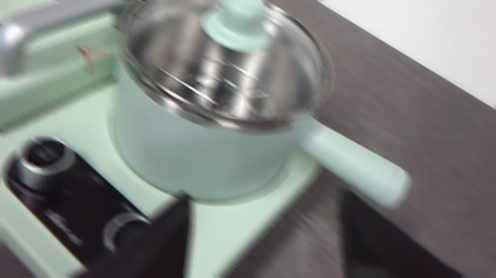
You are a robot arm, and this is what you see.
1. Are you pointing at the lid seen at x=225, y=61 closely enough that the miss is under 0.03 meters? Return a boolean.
false
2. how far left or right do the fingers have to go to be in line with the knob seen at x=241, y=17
0.017 meters left
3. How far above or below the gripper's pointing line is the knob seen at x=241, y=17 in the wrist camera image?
0.004 meters up
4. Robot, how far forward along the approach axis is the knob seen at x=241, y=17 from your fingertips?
about 0.220 meters
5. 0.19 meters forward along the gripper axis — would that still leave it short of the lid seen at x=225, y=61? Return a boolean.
true
